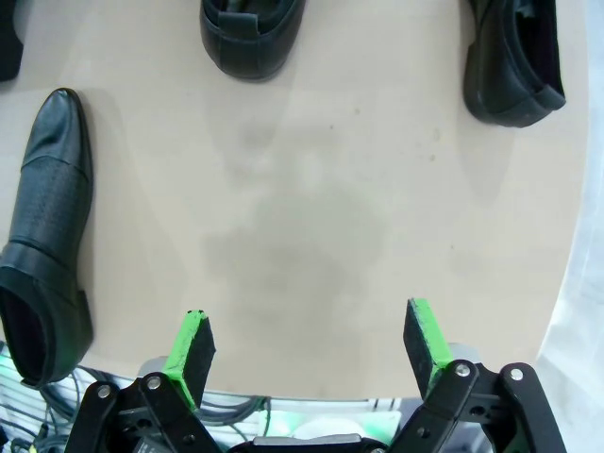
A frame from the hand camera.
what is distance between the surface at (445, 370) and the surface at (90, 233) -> 31.8 cm
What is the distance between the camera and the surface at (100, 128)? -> 26.6 cm
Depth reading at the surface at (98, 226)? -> 28.5 cm
